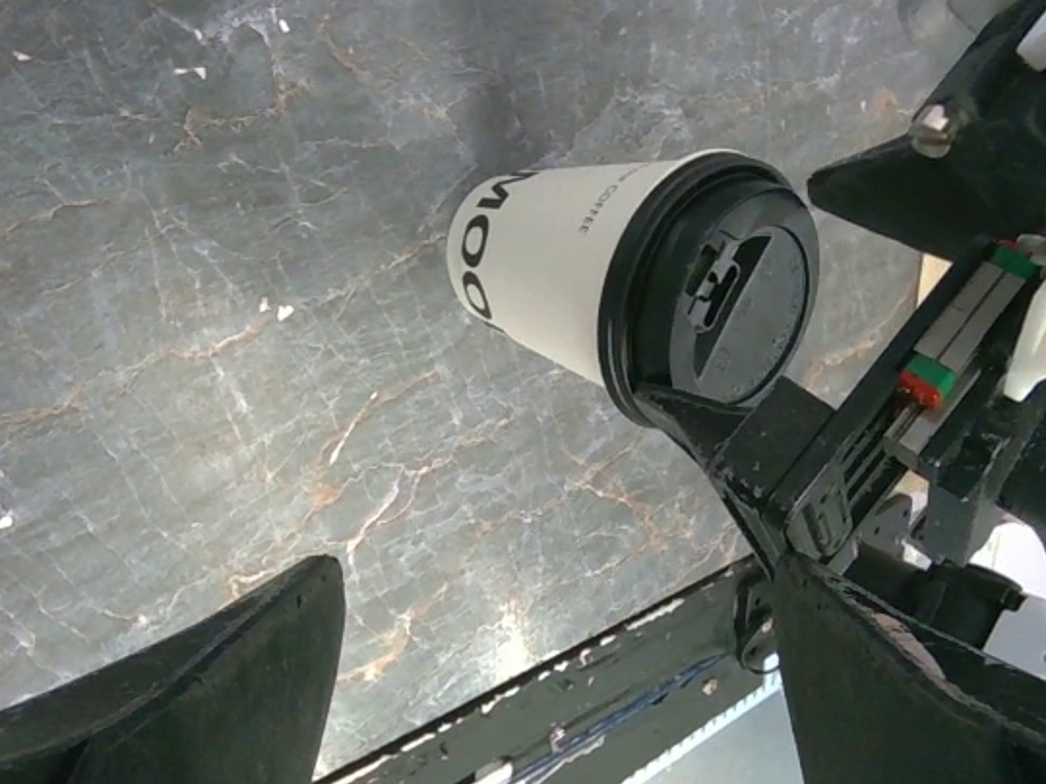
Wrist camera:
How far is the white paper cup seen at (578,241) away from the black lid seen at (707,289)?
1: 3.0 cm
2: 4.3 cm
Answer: 2
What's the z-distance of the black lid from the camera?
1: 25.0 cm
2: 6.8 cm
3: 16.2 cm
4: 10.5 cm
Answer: 1
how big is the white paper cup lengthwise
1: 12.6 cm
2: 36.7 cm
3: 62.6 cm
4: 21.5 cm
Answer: 1
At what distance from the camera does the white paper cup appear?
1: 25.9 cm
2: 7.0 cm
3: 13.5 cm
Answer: 1
